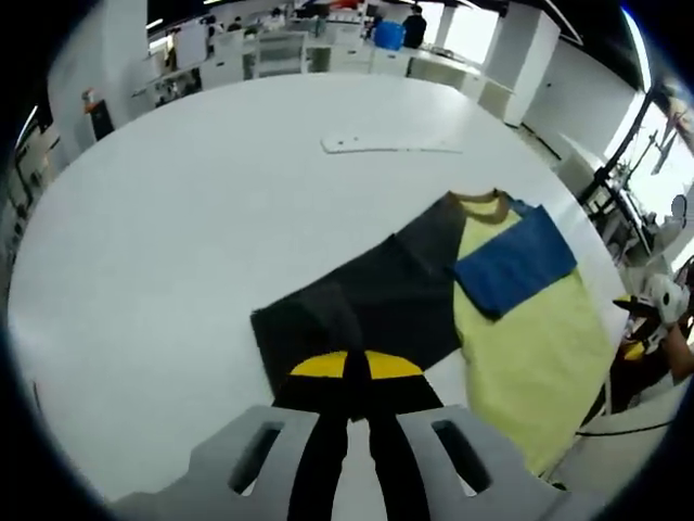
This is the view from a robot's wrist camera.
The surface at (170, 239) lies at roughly 23.1 centimetres from the camera.
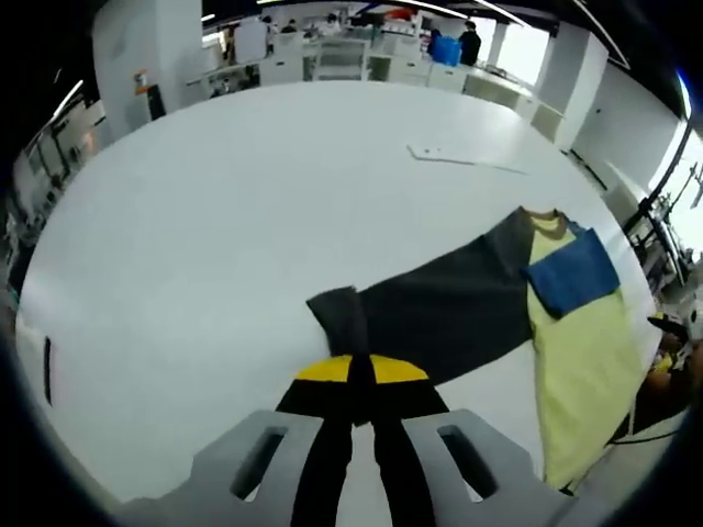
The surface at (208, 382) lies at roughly 16.4 centimetres from the camera.
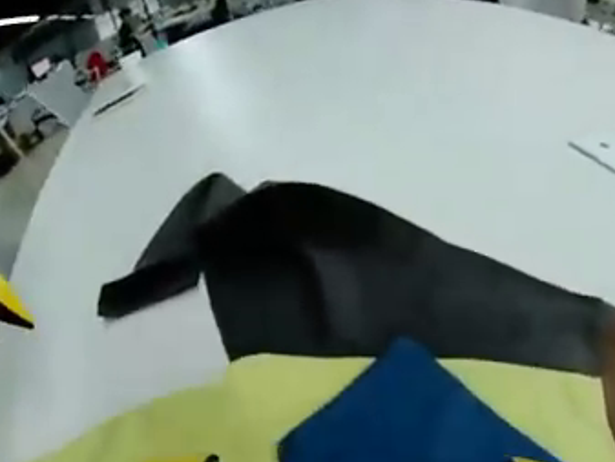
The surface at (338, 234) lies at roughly 23.5 centimetres from the camera.
